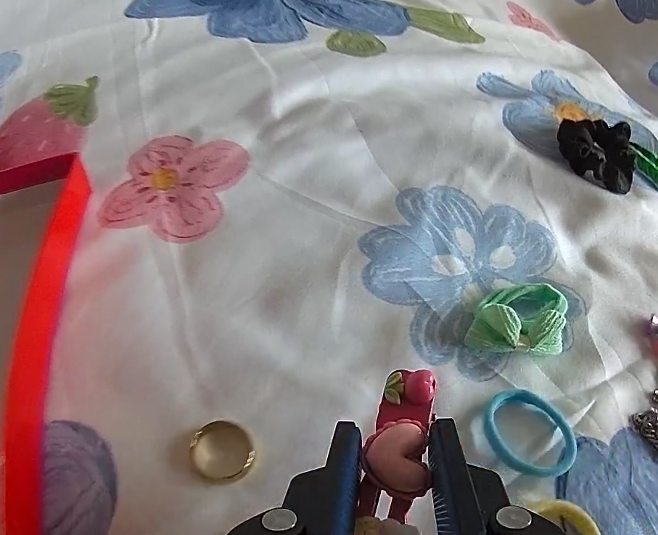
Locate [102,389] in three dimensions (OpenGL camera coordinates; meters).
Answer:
(-0.092, -0.045, -0.158)

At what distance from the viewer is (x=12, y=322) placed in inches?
6.71

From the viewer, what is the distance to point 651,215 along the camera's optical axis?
24.9 cm

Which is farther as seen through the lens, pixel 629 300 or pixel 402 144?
pixel 402 144

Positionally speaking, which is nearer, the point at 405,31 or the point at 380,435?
the point at 380,435

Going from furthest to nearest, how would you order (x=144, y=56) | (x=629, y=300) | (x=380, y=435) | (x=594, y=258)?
(x=144, y=56), (x=594, y=258), (x=629, y=300), (x=380, y=435)

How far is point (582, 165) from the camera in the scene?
9.92 inches

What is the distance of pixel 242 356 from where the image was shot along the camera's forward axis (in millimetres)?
171

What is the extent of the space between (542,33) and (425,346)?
487 millimetres

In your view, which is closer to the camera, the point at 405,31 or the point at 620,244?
the point at 620,244

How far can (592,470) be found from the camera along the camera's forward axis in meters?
0.140

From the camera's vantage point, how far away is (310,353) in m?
0.174

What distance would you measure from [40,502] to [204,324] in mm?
100

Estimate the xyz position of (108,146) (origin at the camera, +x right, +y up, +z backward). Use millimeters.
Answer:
(-134, 75, -241)

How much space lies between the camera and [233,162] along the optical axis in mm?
236

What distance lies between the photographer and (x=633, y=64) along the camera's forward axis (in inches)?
19.17

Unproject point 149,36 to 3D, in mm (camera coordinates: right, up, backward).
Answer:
(-153, 192, -314)

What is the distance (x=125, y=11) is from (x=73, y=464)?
383mm

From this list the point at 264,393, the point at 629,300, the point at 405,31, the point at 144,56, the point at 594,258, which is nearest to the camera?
the point at 264,393

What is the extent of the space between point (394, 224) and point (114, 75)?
23.5 cm

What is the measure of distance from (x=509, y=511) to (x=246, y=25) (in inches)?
15.36

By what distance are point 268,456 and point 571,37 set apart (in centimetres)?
64.1

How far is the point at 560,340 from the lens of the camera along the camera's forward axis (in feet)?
0.582
